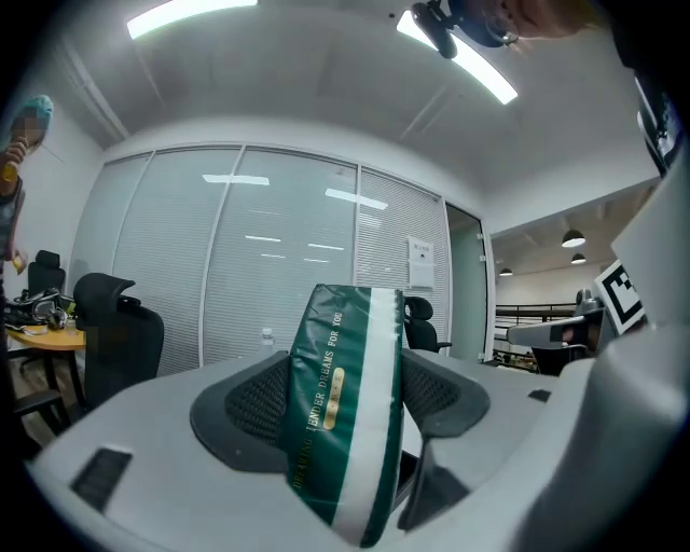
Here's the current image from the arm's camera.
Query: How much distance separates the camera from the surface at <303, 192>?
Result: 123.6 centimeters or so.
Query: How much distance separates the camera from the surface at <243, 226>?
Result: 107.4 centimeters or so.
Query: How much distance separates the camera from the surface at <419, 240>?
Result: 149.2 centimeters or so.
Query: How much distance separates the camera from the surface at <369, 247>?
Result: 132.9 centimeters or so.
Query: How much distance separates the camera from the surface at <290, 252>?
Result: 115.0 centimeters or so.
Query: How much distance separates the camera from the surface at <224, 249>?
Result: 101.9 centimeters or so.
